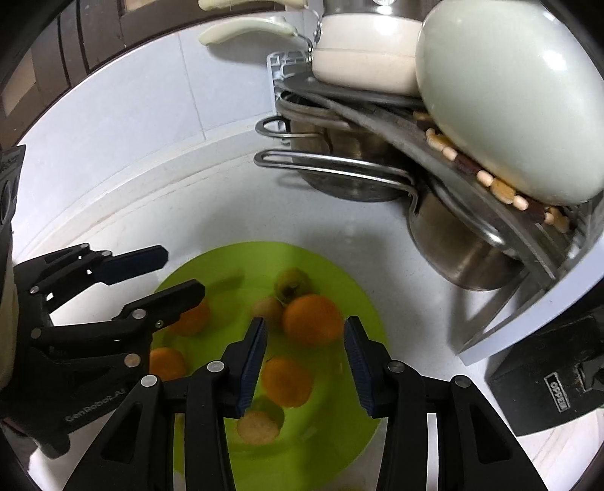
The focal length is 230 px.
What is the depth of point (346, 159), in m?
0.209
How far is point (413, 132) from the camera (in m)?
0.130
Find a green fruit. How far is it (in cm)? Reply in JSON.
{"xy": [292, 283], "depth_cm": 19.3}
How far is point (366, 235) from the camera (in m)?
0.244
